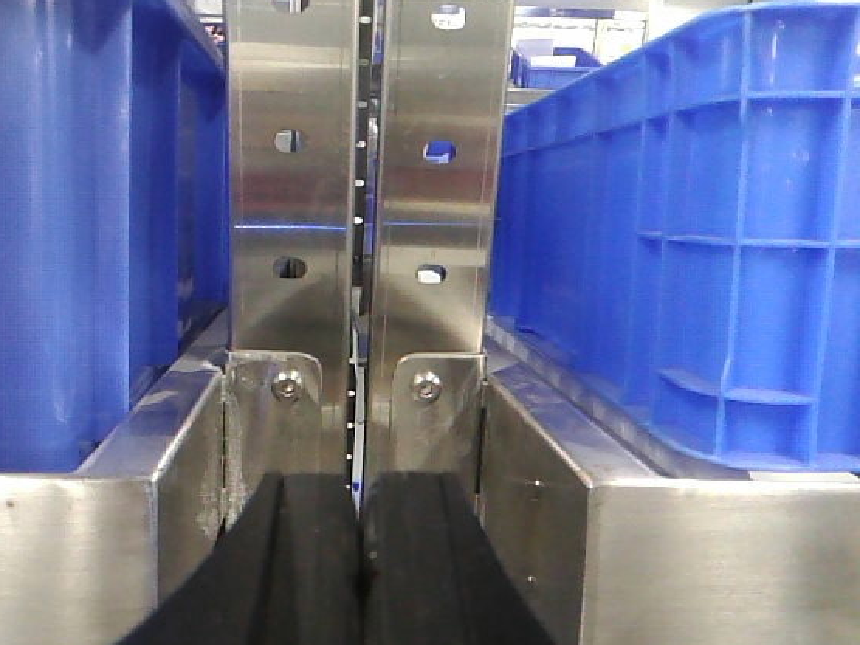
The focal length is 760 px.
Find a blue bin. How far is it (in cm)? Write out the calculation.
Position in the image: (679, 239)
Edge pixels: (676, 31), (676, 448)
Size in pixels = 448 − 31 = 417 px
True size ≈ 14.8 cm
Distance from the camera = focal length × true size / size in pixels = 760 × 14.8 / 417 = 27.0 cm
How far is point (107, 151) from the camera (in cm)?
25.8
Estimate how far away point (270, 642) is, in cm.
7.5
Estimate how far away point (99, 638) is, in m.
0.195
